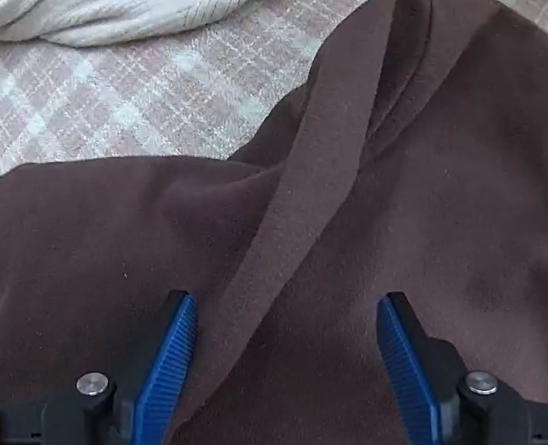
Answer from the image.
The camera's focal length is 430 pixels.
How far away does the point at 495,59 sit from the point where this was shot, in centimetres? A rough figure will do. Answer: 15 cm
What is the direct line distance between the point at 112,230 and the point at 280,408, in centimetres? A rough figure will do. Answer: 9 cm
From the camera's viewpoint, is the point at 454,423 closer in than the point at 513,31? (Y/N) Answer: Y
